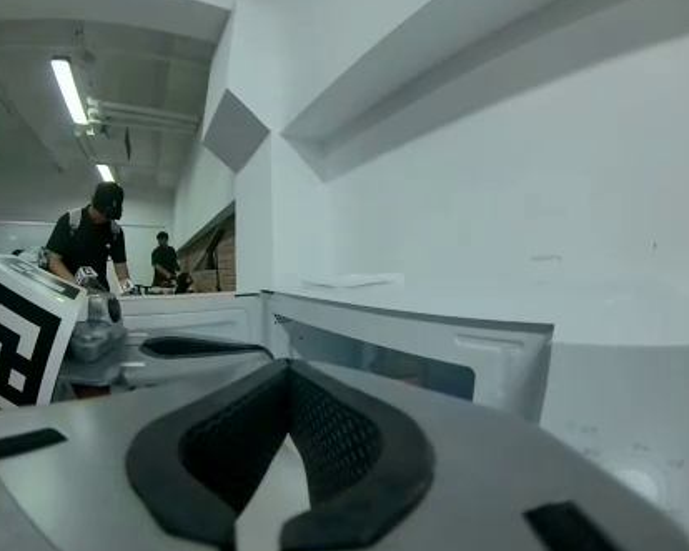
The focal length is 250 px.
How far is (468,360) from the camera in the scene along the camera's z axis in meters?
0.15

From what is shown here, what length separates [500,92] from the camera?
1.234 feet

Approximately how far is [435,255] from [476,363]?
41.8cm

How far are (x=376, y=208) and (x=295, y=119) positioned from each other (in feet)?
1.17

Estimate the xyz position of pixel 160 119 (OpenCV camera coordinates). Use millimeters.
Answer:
(-2080, -1786, 2050)

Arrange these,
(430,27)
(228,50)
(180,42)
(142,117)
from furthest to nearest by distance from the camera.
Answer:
(142,117), (180,42), (228,50), (430,27)

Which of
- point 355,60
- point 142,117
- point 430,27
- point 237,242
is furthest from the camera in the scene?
point 142,117

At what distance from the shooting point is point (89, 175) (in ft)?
10.37

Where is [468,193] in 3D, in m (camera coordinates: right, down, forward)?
(0.250, -0.154, 0.469)

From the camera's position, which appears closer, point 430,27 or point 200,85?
point 430,27

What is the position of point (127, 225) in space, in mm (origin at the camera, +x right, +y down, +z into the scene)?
(-4322, -897, 3809)

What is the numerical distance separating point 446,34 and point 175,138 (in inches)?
161.79

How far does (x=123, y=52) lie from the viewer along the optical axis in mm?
1225

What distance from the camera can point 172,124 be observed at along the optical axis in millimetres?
2188

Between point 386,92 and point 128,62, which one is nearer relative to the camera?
point 386,92

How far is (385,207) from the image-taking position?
631mm

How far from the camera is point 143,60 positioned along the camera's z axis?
4.916 ft

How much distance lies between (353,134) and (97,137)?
3.98 m

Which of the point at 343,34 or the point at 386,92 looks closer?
the point at 343,34

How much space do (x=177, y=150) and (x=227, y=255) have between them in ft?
11.19

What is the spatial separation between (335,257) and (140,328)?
0.61m

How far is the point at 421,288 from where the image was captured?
1.887 ft

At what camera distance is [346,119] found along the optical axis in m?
0.67
